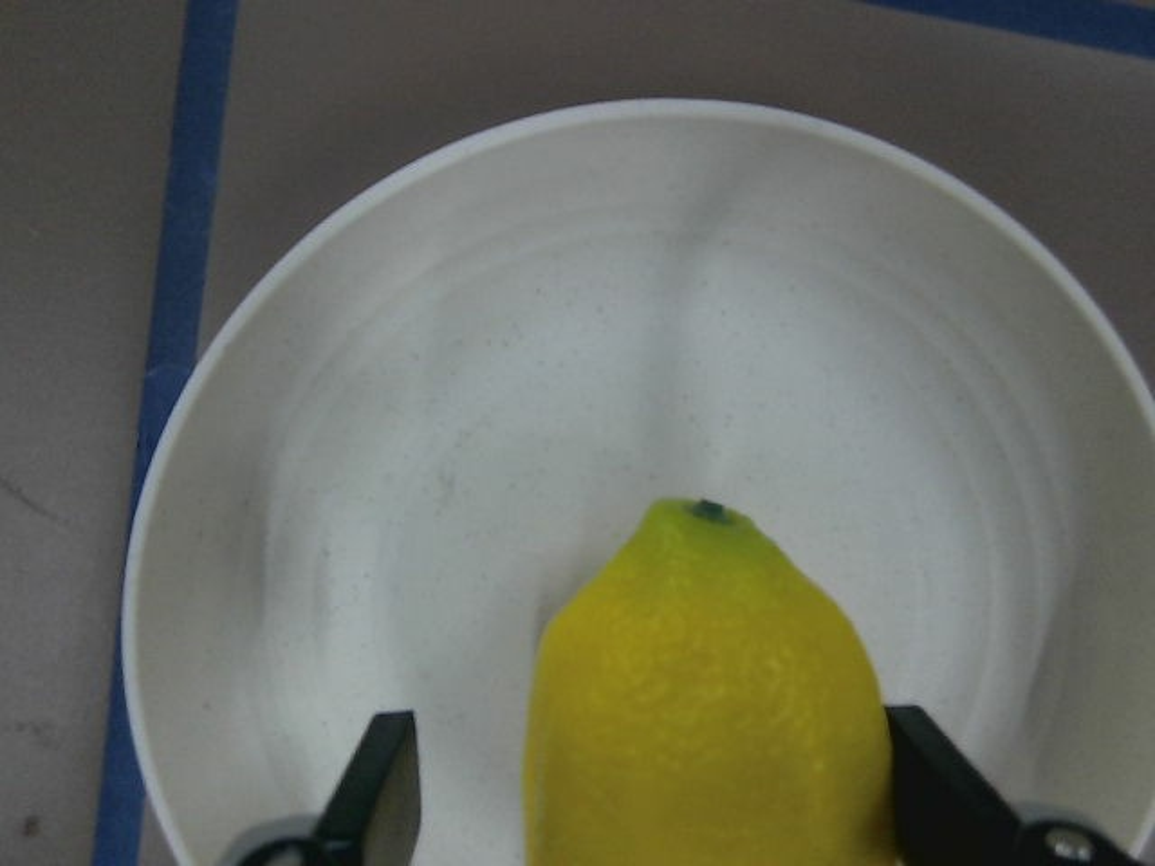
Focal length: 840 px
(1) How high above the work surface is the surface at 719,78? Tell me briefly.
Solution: Its height is 0 millimeters.
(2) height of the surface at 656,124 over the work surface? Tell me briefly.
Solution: Its height is 25 millimeters.
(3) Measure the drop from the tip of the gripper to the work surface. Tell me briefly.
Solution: I'd estimate 22 millimeters.
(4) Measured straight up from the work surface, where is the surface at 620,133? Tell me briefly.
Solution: It's 24 millimeters up.
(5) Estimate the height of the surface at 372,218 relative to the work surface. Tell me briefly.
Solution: Its height is 26 millimeters.
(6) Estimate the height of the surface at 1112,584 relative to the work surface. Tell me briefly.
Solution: Its height is 17 millimeters.
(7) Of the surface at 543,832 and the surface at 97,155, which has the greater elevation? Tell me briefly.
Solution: It's the surface at 543,832.
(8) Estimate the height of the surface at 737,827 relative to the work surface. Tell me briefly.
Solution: It's 63 millimeters up.
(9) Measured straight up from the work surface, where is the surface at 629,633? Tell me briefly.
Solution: Its height is 53 millimeters.
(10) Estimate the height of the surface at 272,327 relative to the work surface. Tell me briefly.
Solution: It's 24 millimeters up.
